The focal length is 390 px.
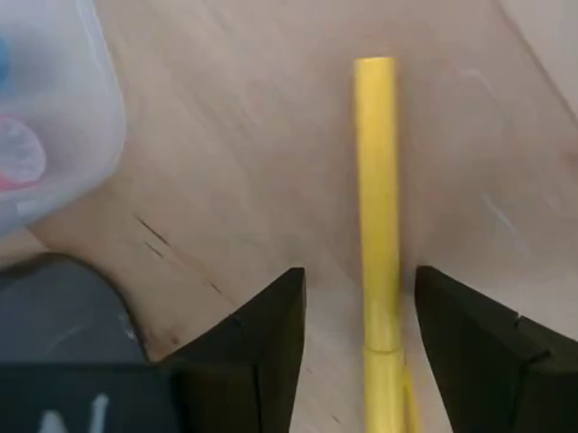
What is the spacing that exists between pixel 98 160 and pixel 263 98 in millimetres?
49

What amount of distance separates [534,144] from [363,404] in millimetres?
90

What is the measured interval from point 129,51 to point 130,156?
0.027 m

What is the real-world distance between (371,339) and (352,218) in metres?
0.034

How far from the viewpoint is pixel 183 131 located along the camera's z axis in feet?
0.343

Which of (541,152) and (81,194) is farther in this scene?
(81,194)

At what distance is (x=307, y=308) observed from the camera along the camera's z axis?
113mm

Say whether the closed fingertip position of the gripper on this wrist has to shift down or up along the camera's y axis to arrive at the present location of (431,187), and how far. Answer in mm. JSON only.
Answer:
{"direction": "up", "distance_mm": 28}

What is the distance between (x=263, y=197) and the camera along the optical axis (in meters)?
0.106

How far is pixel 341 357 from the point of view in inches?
4.55

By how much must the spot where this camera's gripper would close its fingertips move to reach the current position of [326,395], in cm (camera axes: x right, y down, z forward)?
(-0.9, 3.6, 1.2)

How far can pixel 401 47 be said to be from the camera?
0.089 meters

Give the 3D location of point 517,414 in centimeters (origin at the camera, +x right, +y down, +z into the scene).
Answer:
(3.6, 3.1, 5.7)

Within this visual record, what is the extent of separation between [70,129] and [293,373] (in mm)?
86

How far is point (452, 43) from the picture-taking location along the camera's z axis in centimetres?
8.7

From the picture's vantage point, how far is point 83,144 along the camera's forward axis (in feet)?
0.362

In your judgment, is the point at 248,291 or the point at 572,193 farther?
the point at 248,291

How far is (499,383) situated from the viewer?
2.42 inches

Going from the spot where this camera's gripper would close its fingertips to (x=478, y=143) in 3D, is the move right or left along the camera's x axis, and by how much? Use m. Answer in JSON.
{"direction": "right", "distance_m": 0.026}

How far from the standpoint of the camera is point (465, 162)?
0.094 metres

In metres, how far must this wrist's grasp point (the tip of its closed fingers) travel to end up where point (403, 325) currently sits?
0.016

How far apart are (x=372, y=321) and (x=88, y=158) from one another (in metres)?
0.089

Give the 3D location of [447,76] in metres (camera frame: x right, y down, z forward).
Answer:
(0.038, -0.033, 0.089)

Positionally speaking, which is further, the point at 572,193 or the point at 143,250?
the point at 143,250

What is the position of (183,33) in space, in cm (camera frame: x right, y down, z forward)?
(-2.5, -4.5, 9.8)
